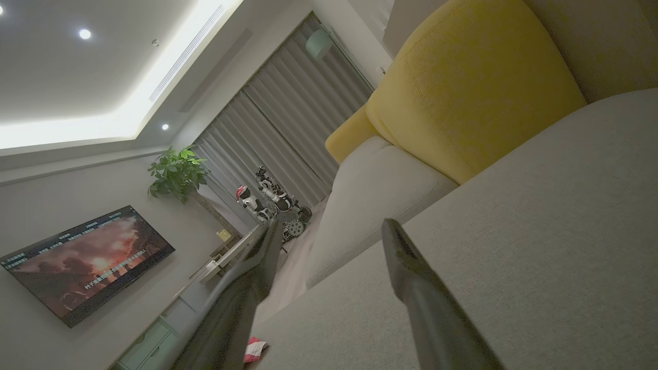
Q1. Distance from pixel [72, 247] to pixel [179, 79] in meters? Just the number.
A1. 2.13

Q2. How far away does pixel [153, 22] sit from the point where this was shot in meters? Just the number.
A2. 2.42

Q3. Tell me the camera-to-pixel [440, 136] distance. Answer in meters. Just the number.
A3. 0.62

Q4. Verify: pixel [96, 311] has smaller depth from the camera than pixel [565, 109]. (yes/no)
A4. no

